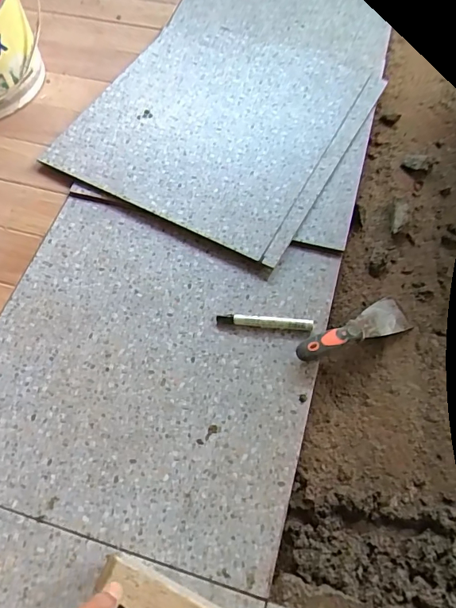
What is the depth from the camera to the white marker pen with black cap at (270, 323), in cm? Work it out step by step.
Edge pixels: (215, 318), (314, 326)
Real span across the view ~ 15.0 cm
Apparent span = sqrt((314 - 215)**2 + (326 - 318)**2) = 99 px
Focal length ~ 460 px
Distance = focal length * real span / apparent span = 460 * 15.0 / 99 = 69.7 cm
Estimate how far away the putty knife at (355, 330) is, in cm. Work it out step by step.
Edge pixels: (295, 350), (405, 315)
Real span across the view ~ 17.3 cm
Apparent span = sqrt((405 - 295)**2 + (350 - 315)**2) = 115 px
Distance = focal length * real span / apparent span = 460 * 17.3 / 115 = 69.2 cm
